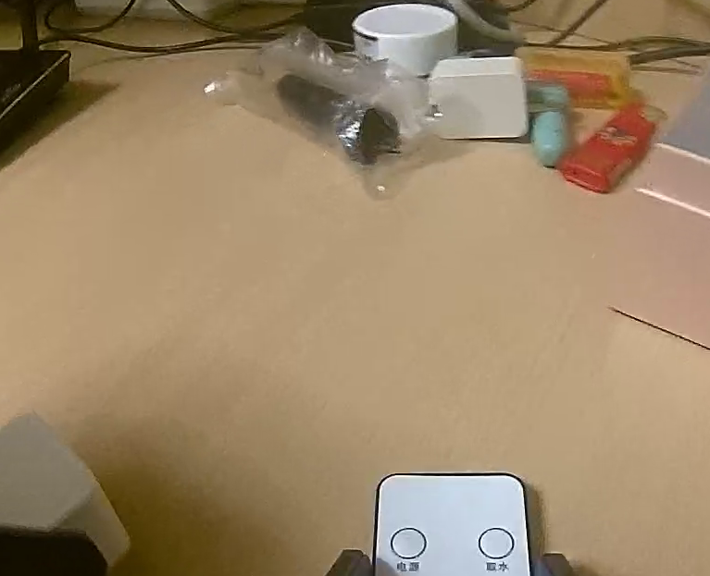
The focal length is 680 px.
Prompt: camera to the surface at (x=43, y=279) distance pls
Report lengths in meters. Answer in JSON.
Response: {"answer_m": 0.286}

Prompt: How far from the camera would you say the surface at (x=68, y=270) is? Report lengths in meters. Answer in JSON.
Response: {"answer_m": 0.288}

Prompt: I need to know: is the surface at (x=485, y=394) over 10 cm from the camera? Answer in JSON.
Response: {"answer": true}

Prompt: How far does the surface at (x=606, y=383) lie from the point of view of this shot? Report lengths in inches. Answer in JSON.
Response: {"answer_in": 8.4}

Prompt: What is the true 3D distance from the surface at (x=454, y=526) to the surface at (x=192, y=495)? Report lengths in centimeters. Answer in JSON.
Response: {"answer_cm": 8.7}

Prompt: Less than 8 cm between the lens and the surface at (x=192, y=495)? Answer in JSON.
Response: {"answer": false}

